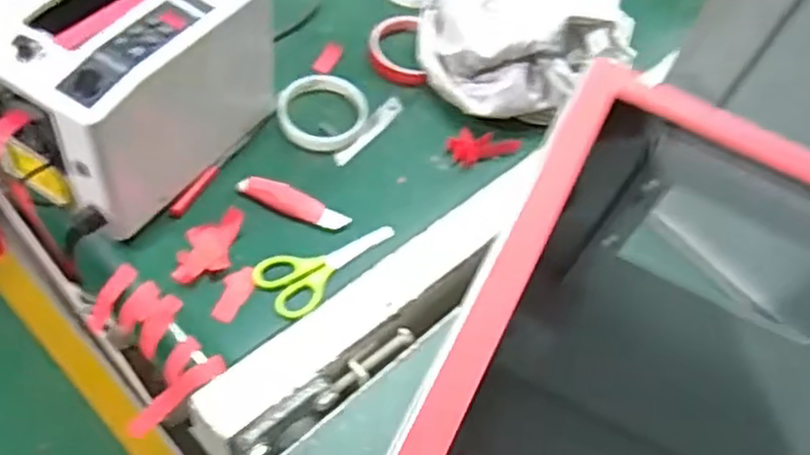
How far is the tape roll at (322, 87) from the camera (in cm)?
72.2
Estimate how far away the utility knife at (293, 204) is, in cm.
67.3
